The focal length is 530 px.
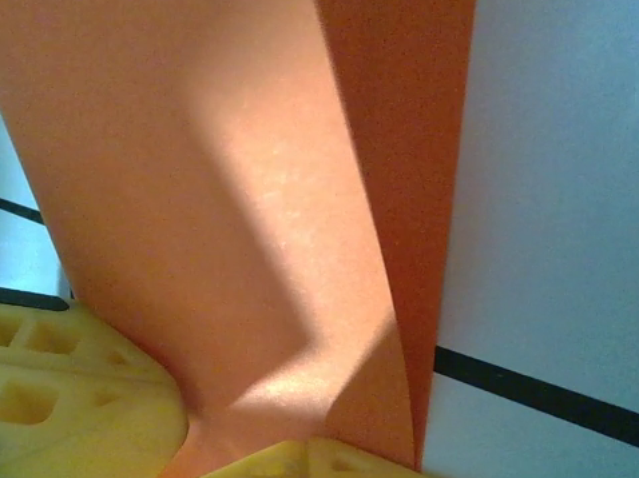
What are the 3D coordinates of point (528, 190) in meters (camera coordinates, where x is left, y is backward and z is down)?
(-0.025, -0.066, -0.006)

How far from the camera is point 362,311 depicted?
8.0 cm

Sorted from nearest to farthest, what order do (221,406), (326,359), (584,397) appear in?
(584,397)
(326,359)
(221,406)

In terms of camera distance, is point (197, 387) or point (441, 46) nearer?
point (441, 46)

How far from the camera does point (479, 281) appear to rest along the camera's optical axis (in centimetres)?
7.1

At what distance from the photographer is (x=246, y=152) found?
0.08 m

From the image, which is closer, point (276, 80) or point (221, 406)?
point (276, 80)

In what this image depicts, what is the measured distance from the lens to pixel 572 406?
0.211 ft

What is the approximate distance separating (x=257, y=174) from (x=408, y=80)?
0.090 feet

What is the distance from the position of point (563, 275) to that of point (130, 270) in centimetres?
8.5

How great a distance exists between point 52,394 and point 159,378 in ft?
0.07

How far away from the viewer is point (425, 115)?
0.07 m

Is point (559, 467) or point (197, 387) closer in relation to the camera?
point (559, 467)

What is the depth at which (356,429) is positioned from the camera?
0.09m

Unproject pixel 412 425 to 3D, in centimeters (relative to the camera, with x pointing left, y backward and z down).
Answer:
(-1.4, -7.9, 2.8)

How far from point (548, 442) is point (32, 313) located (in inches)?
4.28

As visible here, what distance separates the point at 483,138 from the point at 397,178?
0.039 ft

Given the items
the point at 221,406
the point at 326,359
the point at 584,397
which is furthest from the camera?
the point at 221,406

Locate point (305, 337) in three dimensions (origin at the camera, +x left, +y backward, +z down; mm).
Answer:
(2, -87, 16)

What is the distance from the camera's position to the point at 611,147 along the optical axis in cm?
6.0

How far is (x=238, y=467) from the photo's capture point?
3.00 inches

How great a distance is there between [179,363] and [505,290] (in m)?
0.07

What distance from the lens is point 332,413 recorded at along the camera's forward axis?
88 mm
